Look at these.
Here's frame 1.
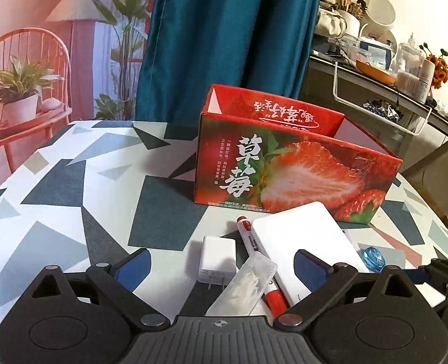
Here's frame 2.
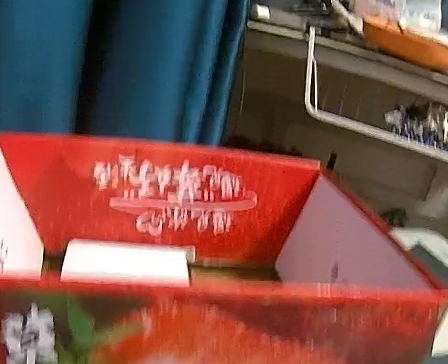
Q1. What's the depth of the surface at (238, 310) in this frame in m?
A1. 0.240 m.

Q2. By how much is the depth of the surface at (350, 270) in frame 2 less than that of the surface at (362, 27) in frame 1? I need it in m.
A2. 0.386 m.

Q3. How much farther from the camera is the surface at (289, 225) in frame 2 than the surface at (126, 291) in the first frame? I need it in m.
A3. 0.416 m.

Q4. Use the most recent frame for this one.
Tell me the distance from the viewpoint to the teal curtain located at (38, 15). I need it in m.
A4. 0.434 m.

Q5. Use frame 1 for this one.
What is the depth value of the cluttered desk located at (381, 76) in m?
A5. 0.524 m.

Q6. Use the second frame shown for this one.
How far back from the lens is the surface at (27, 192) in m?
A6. 0.418 m.

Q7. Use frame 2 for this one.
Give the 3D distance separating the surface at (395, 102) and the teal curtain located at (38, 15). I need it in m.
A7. 0.558 m.

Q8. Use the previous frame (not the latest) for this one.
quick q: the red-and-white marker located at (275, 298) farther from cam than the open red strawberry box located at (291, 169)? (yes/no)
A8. No.

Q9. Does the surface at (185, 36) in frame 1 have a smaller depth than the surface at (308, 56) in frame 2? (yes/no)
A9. Yes.

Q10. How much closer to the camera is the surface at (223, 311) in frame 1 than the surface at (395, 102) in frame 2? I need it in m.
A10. 0.627 m.

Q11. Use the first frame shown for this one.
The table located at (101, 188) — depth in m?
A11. 0.312 m.

